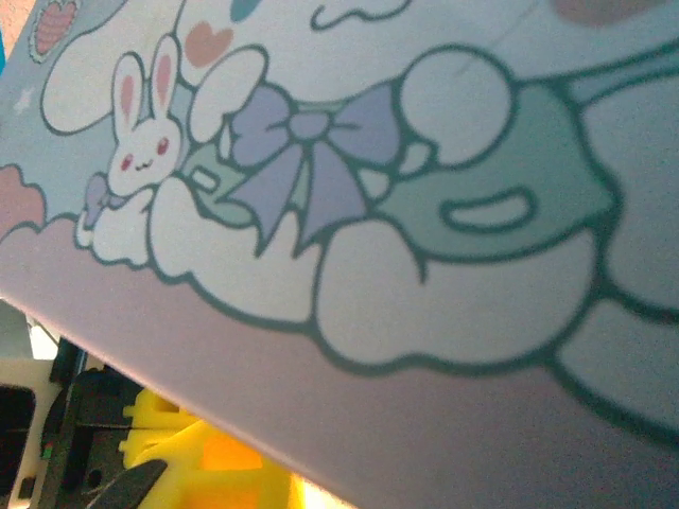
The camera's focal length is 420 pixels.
- Okay, the spot at (175, 483) versus the spot at (129, 397): which one's closer to the camera?
- The spot at (175, 483).
- Pick the nearer of the spot at (157, 468) and the spot at (122, 410).
- The spot at (157, 468).
- camera to the spot at (91, 420) distance pls
A rough figure will do.
- ~150 mm.
- What's the camera's distance to the spot at (146, 407)? A rough figure will do.
- ~150 mm.
- Let me know the depth of the spot at (59, 376). A rough figure will do.
- ~164 mm.
- Not the pixel distance, the real one: how far is the spot at (157, 468) from the spot at (122, 410)? A rough figure will do.
- ~106 mm.
